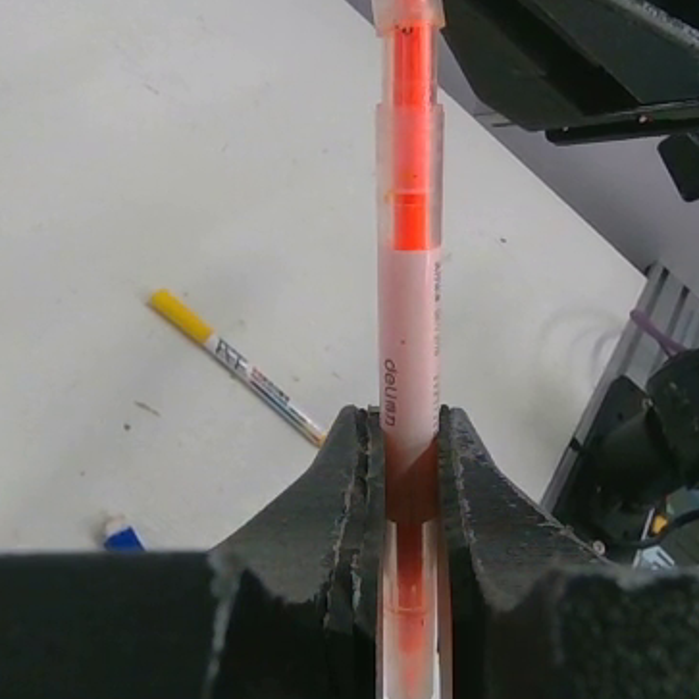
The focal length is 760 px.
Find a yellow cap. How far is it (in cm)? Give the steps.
Position in the image: (168, 307)
Edges: (154, 293), (207, 338)
Size in pixels = sqrt((207 - 154)**2 + (338 - 293)**2) = 70 px
True size ~ 4.2 cm
Depth = focal length * true size / size in pixels = 760 * 4.2 / 70 = 45.6 cm
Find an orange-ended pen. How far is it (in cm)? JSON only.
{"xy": [407, 8], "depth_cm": 10.3}
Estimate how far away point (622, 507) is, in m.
0.56
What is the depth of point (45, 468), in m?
0.38
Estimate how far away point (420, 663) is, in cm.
13.2
